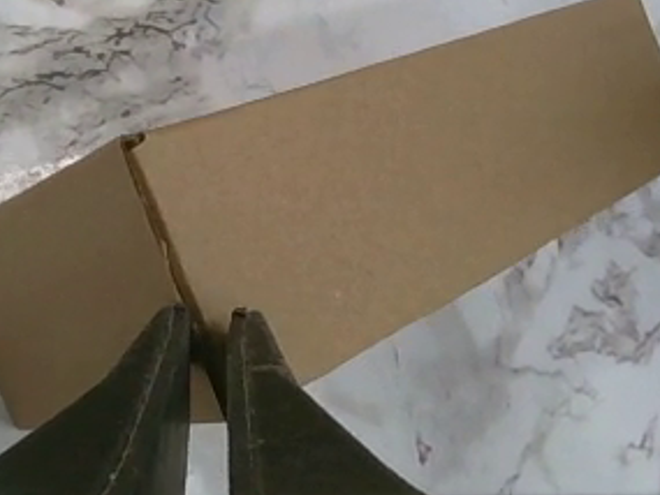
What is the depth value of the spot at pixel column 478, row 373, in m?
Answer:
0.328
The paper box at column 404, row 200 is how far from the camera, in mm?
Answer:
183
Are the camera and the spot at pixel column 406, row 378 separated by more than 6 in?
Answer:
Yes.
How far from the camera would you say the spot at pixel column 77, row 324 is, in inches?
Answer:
6.9
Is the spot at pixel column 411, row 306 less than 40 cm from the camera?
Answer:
Yes.
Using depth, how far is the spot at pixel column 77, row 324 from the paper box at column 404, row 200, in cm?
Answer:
6.9
